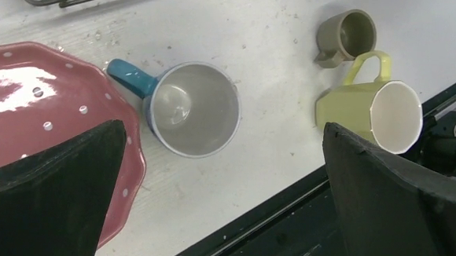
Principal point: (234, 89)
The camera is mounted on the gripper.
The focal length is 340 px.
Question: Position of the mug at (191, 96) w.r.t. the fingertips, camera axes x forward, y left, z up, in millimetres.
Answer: [237, 44, 8]

